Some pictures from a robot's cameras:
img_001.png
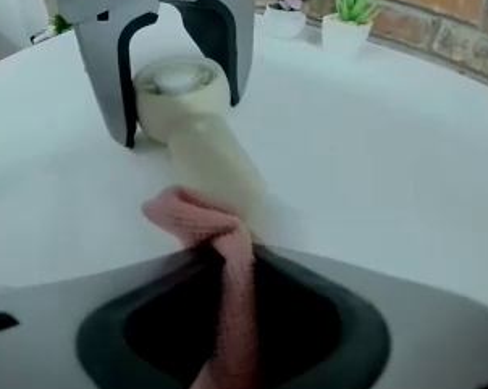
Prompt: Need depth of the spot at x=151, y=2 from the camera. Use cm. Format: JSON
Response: {"value_cm": 10.2}

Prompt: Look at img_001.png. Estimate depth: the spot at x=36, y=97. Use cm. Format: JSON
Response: {"value_cm": 20.8}

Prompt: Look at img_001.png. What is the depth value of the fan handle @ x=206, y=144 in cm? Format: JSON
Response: {"value_cm": 12.7}

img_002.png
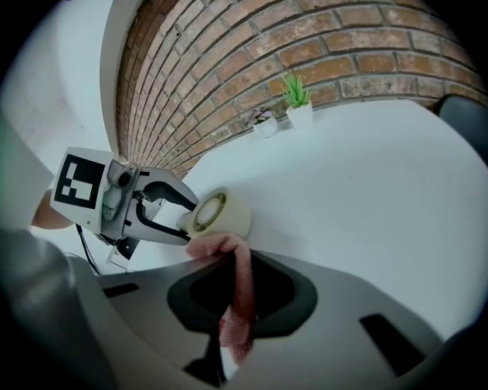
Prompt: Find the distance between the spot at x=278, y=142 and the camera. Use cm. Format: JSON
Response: {"value_cm": 23.0}

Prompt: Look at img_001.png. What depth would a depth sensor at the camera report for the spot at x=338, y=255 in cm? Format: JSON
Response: {"value_cm": 12.7}

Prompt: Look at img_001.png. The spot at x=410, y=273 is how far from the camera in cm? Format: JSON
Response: {"value_cm": 11.8}

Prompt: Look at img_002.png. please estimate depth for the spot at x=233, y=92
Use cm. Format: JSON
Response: {"value_cm": 28.5}

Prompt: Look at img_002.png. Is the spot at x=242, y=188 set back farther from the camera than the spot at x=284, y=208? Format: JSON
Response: {"value": true}

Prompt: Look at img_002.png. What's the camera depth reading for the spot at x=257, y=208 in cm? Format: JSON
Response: {"value_cm": 14.9}

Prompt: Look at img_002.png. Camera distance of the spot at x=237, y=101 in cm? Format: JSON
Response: {"value_cm": 30.7}

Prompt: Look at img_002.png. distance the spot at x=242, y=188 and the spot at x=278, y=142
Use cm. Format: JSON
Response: {"value_cm": 13.3}

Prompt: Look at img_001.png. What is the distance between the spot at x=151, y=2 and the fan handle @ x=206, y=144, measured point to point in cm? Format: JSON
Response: {"value_cm": 8.8}

